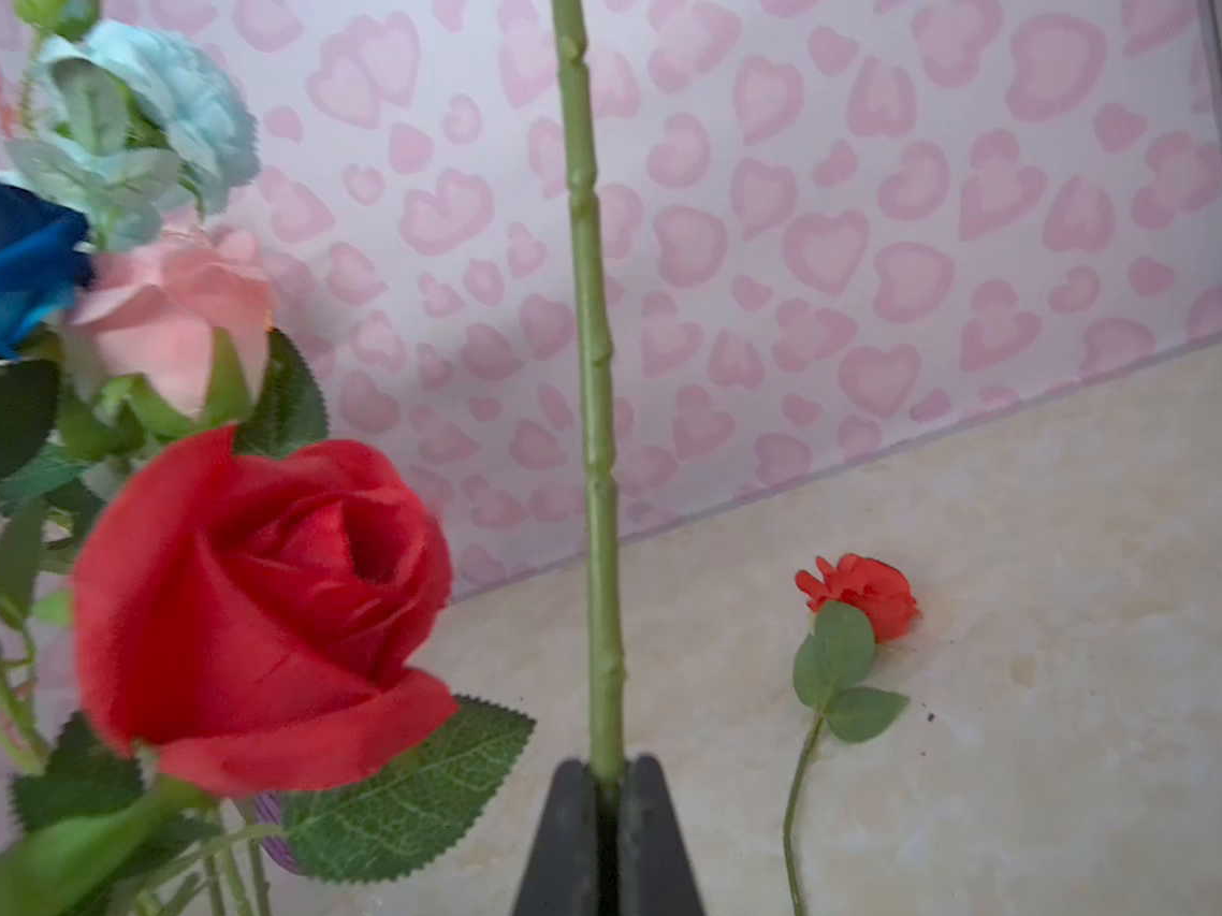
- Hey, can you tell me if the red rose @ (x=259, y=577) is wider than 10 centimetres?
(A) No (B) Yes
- A
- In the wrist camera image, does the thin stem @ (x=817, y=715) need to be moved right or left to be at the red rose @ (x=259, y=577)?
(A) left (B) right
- A
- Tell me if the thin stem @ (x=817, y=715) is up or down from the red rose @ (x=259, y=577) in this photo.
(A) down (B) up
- A
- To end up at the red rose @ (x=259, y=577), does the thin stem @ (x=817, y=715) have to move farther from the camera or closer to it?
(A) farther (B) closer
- B
